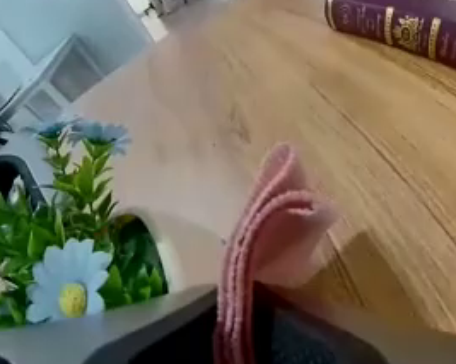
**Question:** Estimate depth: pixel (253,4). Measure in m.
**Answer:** 0.403 m.

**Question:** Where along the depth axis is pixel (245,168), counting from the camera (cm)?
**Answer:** 21.8 cm.

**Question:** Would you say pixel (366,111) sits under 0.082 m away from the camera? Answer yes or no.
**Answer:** No.

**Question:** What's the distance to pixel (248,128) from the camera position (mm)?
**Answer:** 240 mm.

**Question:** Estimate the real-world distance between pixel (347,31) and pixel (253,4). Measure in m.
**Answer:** 0.237 m.

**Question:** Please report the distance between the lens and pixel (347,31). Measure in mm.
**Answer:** 244 mm.

